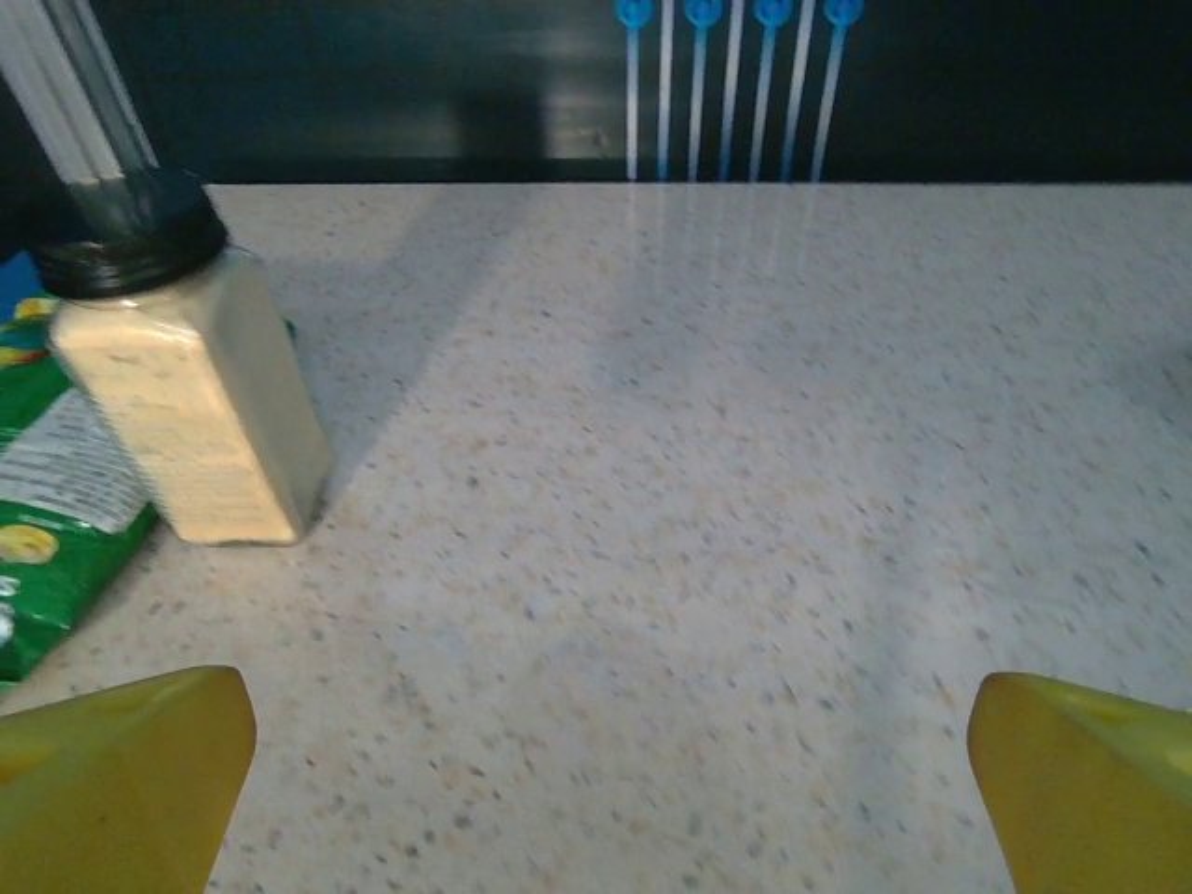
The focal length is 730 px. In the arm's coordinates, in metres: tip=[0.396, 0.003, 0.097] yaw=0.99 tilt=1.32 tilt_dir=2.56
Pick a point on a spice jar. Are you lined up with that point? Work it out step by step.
Spice jar: at (177, 392)
Where the gripper would land if lowered straight down: below the picture
Gap right in the picture ≈ -0.110 m
Gap up in the picture ≈ 0.099 m
Picture right, in the arm's axes = (cos(yaw), sin(yaw)) = (cos(0.99), sin(0.99)) = (0.549, 0.836)
Picture up, in the arm's axes = (-sin(yaw), cos(yaw)) = (-0.836, 0.549)
Move = gap right * picture right + gap up * picture up = -0.110 * (0.549, 0.836) + 0.099 * (-0.836, 0.549) = (-0.143, -0.038) m
New position = tip + move = (0.396, 0.003) + (-0.143, -0.038) = (0.253, -0.035) m
Distance to move = sqrt((-0.143)^2 + (-0.038)^2) = 0.148 m
Lined up (within 0.02 m)? 0.148 >= 0.02, so no
